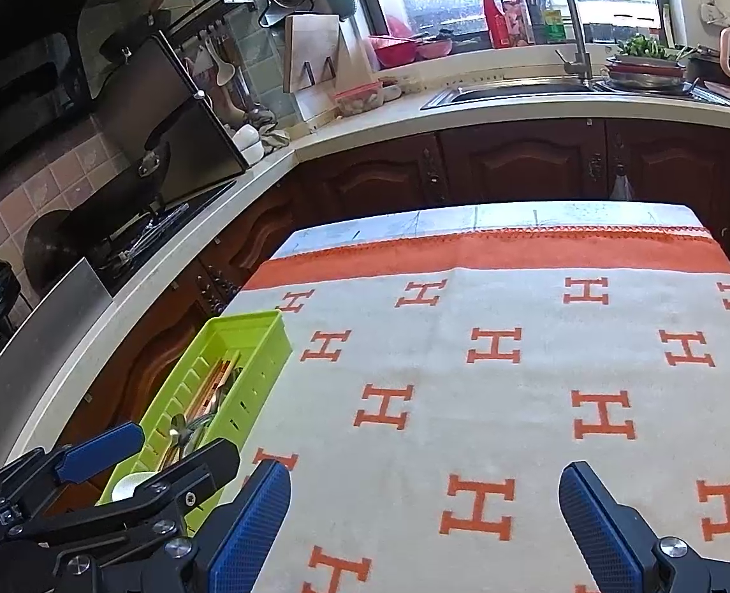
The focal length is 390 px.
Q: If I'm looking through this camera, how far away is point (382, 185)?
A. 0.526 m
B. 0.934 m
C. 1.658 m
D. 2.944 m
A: B
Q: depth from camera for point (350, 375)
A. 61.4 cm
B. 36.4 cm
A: B
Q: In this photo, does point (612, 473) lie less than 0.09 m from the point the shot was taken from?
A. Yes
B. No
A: B
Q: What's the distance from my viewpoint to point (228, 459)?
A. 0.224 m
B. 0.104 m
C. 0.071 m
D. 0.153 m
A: D
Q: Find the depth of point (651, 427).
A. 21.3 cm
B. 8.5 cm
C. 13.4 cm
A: A
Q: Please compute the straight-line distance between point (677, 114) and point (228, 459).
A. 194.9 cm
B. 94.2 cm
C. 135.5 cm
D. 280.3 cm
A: B
